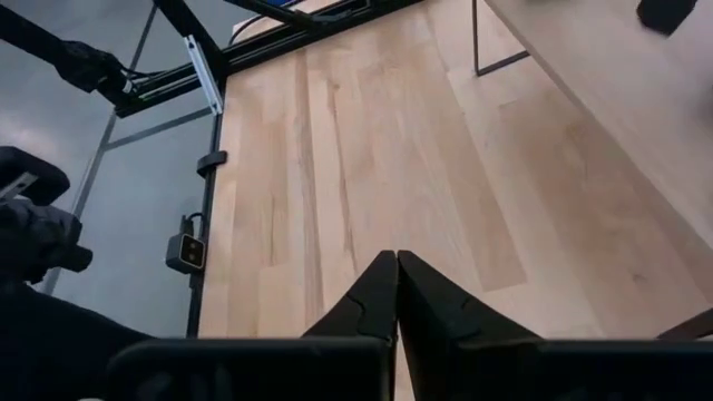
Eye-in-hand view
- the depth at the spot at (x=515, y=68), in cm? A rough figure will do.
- About 54 centimeters.
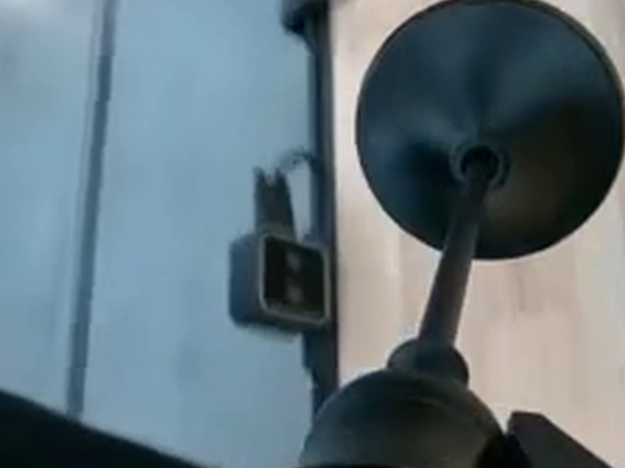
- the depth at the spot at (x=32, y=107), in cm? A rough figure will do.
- About 280 centimeters.
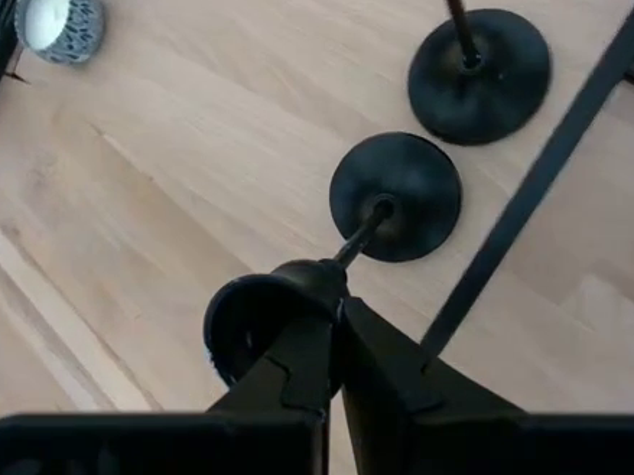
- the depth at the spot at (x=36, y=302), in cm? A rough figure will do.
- About 58 centimeters.
